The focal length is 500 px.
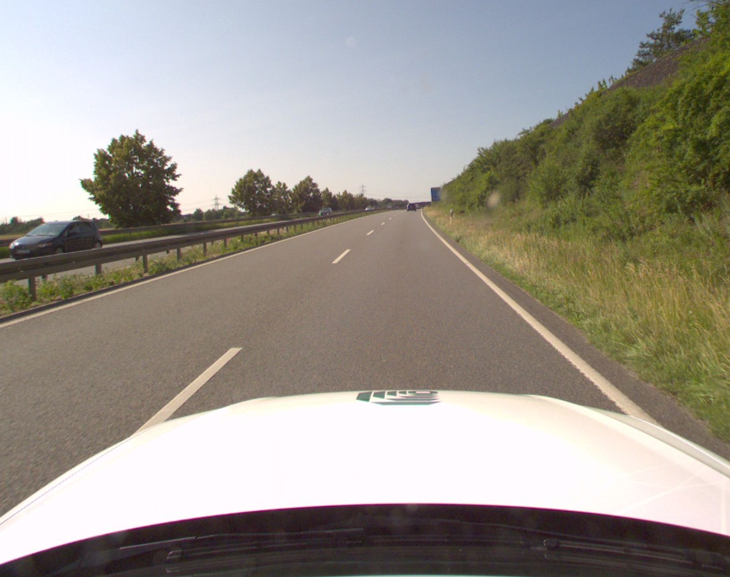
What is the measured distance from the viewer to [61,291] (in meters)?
9.68

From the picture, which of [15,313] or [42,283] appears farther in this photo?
[42,283]

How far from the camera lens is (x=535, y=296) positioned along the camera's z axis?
8073 millimetres

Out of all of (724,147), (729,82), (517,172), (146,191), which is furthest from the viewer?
(146,191)

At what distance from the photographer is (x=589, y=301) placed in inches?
257

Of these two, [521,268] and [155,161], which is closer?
[521,268]

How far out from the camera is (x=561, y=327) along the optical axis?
20.2ft

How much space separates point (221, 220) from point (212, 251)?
30228mm

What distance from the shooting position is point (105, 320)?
7.45 metres

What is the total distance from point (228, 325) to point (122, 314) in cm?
210

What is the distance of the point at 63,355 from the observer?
567 cm

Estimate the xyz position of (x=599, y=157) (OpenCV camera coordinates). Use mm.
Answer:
(8978, -4909, 18019)

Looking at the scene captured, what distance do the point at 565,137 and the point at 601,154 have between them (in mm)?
10512

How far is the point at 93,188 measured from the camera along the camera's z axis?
38.7 meters

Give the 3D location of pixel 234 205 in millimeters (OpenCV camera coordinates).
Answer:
(-18065, -11463, 69251)

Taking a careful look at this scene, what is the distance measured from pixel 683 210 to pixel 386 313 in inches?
327

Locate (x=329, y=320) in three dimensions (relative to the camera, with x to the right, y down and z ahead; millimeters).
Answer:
(-476, 390, 6895)

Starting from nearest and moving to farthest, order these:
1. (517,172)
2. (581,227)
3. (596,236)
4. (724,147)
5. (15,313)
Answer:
(15,313), (724,147), (596,236), (581,227), (517,172)

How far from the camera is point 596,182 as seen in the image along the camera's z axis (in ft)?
59.9

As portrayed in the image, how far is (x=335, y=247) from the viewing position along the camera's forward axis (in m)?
18.1

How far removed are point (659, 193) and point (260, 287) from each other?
946 centimetres

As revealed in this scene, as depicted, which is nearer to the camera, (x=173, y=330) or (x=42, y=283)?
(x=173, y=330)

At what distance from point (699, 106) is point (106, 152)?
133 feet
